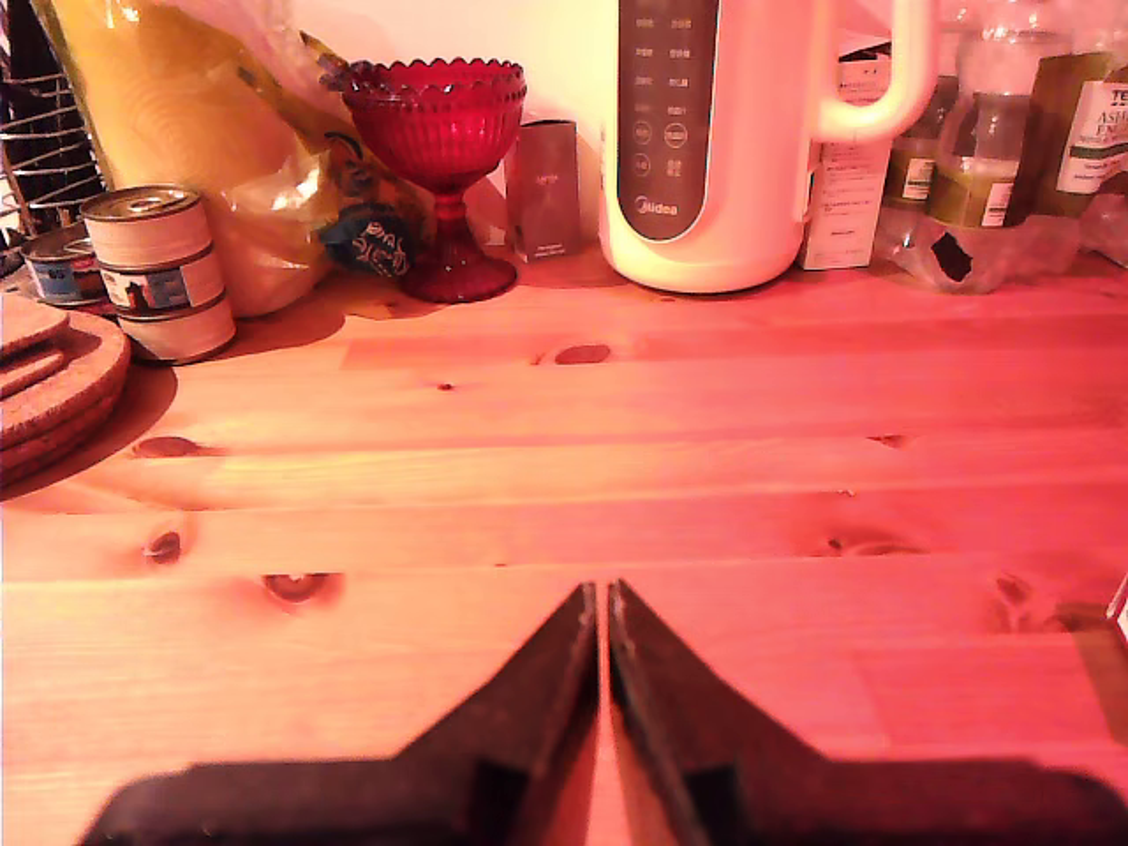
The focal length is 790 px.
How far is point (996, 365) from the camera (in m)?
0.485
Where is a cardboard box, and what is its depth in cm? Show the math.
Pixel: (541, 168)
Edge pixels: (507, 192), (577, 189)
Size in the image = √((577 − 507)² + (192 − 189)²) = 70 px
Physical size ≈ 5.9 cm
Depth = focal length × physical size ÷ size in the image = 790 × 5.9 ÷ 70 = 66.6 cm
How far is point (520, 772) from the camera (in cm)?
6.7
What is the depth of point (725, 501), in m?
0.380
